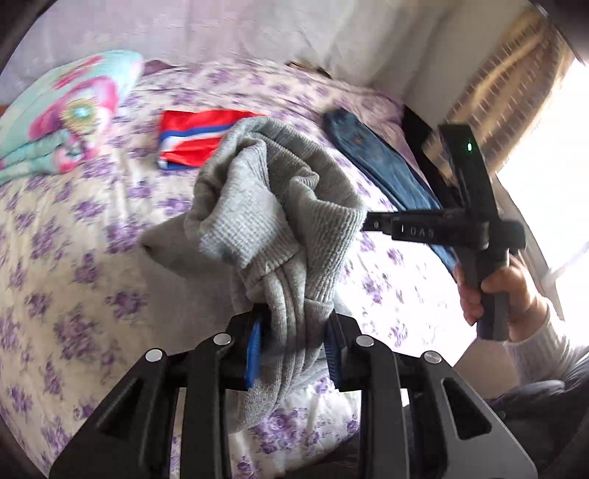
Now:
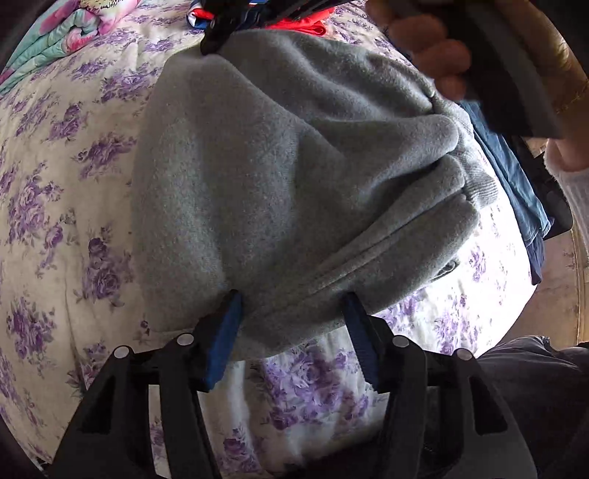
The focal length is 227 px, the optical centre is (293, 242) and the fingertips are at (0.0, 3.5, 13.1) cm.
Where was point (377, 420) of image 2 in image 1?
[328, 446]
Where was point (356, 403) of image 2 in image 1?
[309, 435]
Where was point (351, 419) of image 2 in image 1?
[309, 446]
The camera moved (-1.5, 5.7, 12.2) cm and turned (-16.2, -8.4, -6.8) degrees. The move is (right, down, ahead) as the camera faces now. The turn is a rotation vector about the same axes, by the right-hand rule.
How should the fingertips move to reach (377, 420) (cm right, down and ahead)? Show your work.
Same point in image 1: (328, 446)
Lens distortion: too large to triangulate
Depth ≈ 12.6 cm
Right of the camera ≈ 6.5 cm
Down from the camera ≈ 13.8 cm
From the fingertips = (right, down, depth) - fingertips = (6.5, 13.8, 12.6) - (0.0, 3.5, 13.1) = (6.5, 10.3, -0.5) cm
Would closing now pinch that exact spot? no
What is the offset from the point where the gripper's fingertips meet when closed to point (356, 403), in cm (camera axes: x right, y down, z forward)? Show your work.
Same point in image 1: (309, 435)
Lens distortion: too large to triangulate
Depth ≈ 12.5 cm
Right of the camera ≈ 4.4 cm
Down from the camera ≈ 11.3 cm
From the fingertips = (right, down, depth) - fingertips = (4.4, 11.3, 12.5) - (0.0, 3.5, 13.1) = (4.4, 7.8, -0.6) cm
Would closing now pinch that exact spot? no
